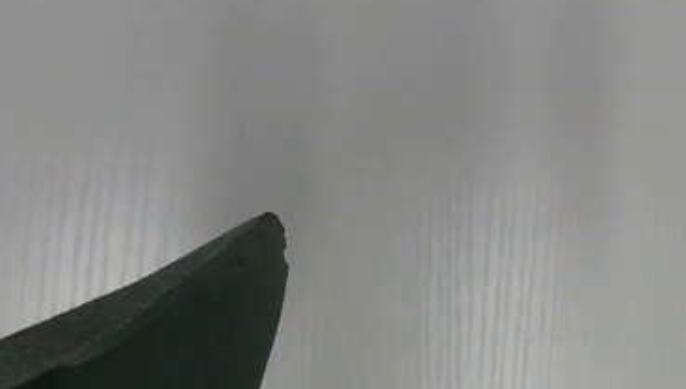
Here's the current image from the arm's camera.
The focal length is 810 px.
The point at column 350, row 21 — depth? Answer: The depth is 0.308 meters.
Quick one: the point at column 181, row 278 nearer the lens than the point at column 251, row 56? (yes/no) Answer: yes
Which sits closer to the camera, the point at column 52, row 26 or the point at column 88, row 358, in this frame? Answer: The point at column 88, row 358 is in front.
